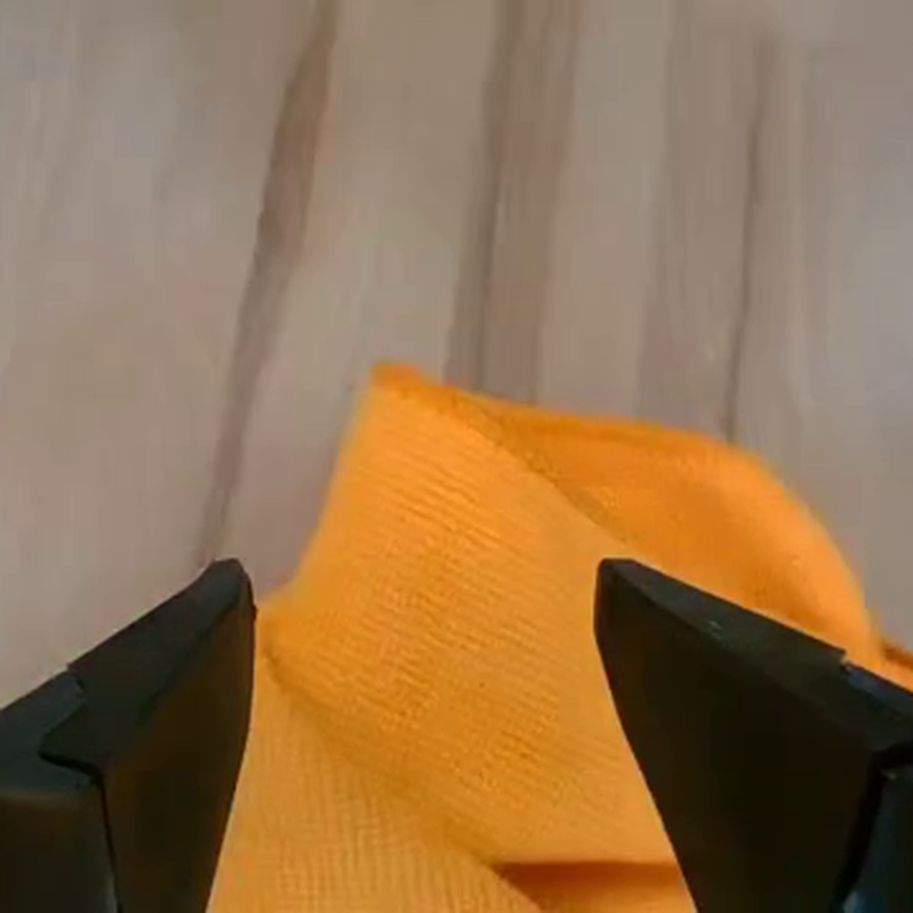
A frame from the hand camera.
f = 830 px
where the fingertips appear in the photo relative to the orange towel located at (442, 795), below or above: Above.
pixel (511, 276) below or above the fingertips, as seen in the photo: Above.
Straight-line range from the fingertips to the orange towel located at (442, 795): 0.06 meters.
